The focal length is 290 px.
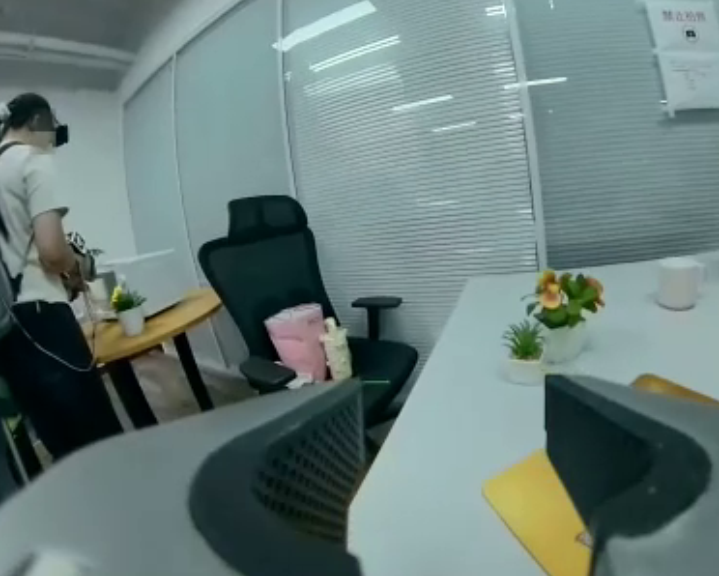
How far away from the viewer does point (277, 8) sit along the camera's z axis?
3.701 ft

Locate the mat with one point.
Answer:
(538,517)

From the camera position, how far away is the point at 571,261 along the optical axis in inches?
34.13

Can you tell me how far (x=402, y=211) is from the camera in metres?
1.142

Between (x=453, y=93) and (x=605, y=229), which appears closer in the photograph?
(x=605, y=229)

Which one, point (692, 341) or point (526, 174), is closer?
point (692, 341)

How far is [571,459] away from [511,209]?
1.029m

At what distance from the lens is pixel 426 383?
1.466 ft

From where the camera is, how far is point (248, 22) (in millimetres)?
1259

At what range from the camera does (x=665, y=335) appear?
1.011 ft

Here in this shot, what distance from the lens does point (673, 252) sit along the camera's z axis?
2.117 feet

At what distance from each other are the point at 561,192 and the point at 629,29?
2.225ft

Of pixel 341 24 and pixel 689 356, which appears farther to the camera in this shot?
pixel 341 24

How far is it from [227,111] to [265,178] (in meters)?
0.511

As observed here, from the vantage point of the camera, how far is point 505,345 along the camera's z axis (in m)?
0.476

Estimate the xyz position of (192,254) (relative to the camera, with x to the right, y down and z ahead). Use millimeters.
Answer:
(-1163, -198, 2017)

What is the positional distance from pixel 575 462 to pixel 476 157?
1.062 metres

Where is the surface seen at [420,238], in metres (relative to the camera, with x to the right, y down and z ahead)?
(0.239, -0.196, 1.142)
